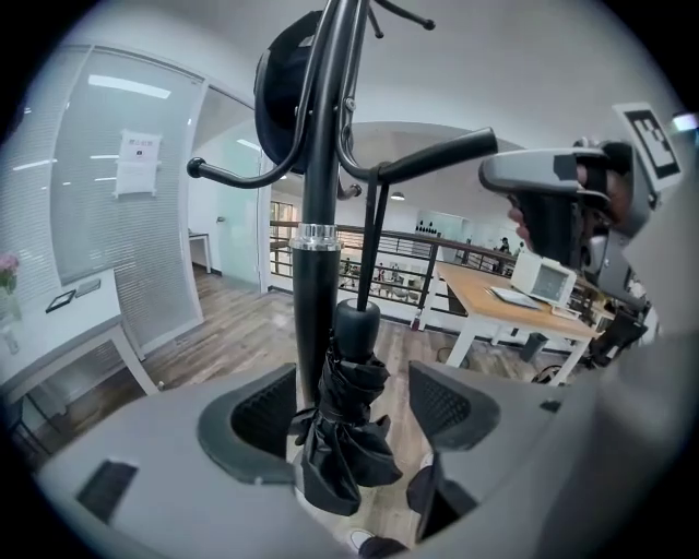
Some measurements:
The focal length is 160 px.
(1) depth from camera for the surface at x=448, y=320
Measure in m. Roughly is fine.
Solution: approx. 1.75m
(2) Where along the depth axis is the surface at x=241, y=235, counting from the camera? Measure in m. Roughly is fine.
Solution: approx. 1.96m
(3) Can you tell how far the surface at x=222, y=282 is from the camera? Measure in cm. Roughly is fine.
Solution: approx. 231cm
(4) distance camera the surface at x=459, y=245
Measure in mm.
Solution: approx. 1540mm
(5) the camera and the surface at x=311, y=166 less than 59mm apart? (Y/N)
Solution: N
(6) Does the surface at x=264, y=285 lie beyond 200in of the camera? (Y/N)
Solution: N
